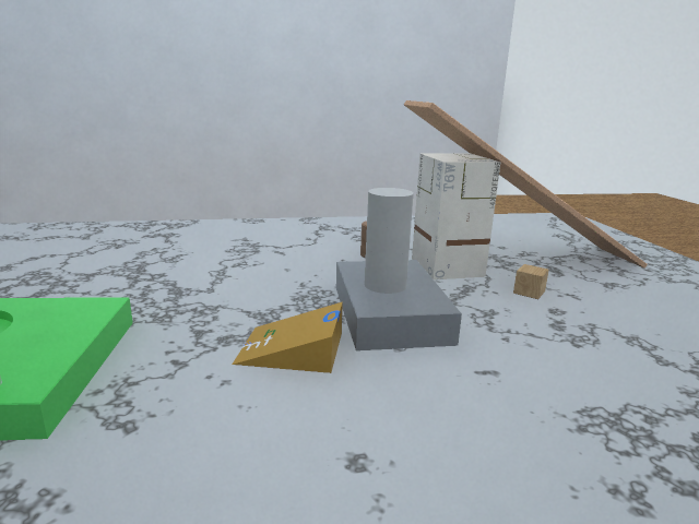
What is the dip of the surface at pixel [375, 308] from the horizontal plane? 0°
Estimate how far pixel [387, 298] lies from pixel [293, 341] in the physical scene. 2.7 in
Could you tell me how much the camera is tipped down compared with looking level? 20°
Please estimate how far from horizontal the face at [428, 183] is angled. 90°
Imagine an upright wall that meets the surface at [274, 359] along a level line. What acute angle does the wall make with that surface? 1°
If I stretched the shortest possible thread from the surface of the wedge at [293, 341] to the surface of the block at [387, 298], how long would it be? 0.2 in
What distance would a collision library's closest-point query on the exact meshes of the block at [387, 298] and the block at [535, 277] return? 2.8 in
